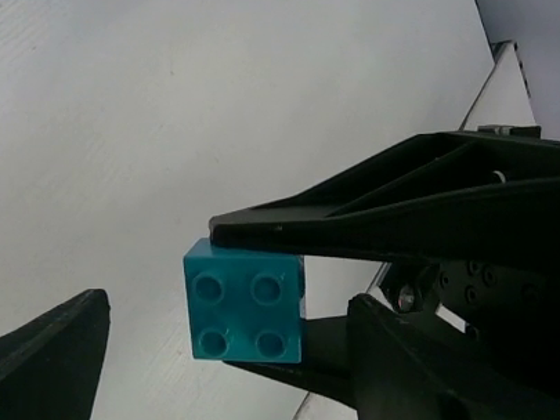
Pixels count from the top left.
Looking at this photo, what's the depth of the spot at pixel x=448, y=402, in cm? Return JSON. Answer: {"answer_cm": 7.6}
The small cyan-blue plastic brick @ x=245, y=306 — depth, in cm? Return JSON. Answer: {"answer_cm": 14.3}
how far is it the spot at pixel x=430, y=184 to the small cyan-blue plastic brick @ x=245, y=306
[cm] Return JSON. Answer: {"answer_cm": 6.1}
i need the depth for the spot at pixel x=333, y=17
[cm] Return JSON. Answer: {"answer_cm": 46.8}
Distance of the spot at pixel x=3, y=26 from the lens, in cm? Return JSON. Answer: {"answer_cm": 27.7}
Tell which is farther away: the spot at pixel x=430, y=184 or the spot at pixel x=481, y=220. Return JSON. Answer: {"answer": "spot at pixel x=430, y=184"}
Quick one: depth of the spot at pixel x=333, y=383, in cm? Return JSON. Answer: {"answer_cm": 14.6}
